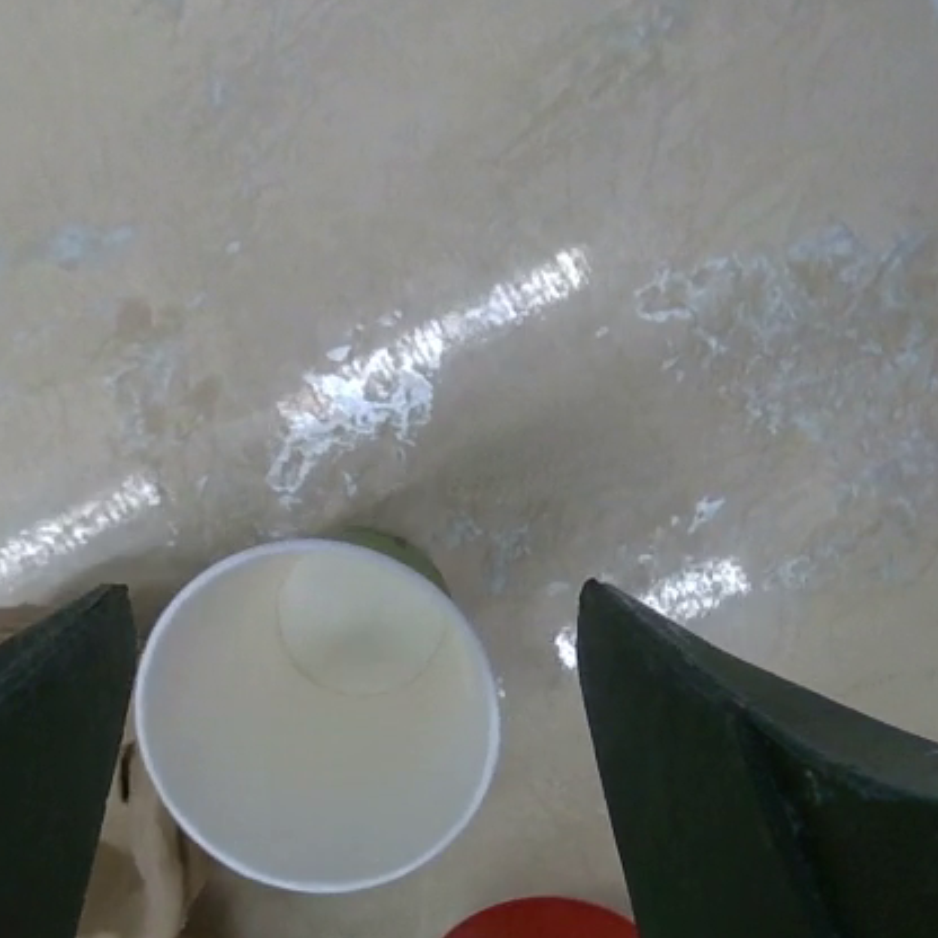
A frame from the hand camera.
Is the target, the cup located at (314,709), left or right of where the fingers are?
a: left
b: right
a
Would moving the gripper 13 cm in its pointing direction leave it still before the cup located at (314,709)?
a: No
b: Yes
a
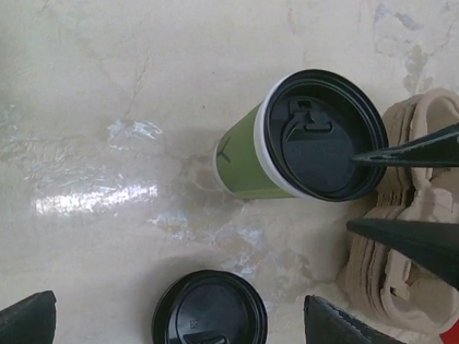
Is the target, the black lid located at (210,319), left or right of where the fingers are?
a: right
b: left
a
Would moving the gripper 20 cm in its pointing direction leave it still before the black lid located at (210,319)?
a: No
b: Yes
a
